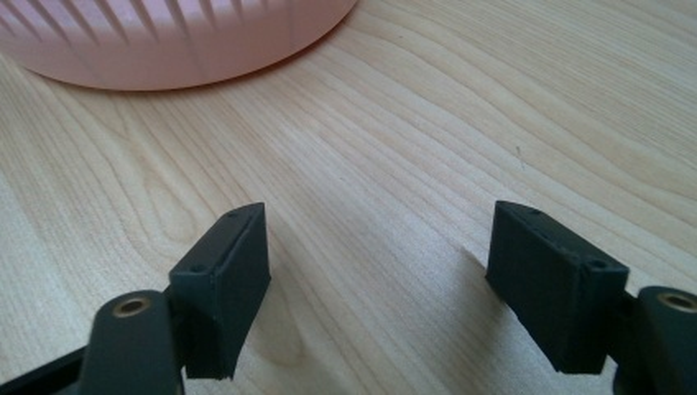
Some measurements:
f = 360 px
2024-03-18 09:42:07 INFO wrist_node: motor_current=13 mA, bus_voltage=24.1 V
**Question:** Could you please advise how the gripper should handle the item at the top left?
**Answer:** Please grasp it gently by an edge and avoid squeezing hard, so that it doesn't bend or slip.

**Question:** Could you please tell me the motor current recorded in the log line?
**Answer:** It was 13 mA.

**Question:** What depth does the camera see the surface at column 35, row 206 at?
**Answer:** 0.115 meters

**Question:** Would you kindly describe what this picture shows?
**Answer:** Two black gripper fingers are held open above a light wood-grain surface, with part of a rounded pink item at the top left.

**Question:** The bare counter located at column 387, row 173 to the surface at column 454, row 302, how far?
**Answer:** 0.047 meters

**Question:** How far does the bare counter located at column 387, row 173 lie from the point of view of this shot?
**Answer:** 0.124 meters

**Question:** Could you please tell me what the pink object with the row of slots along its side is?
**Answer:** It looks like a pink plastic basket or bowl with slotted sides, though only part of it is in view.

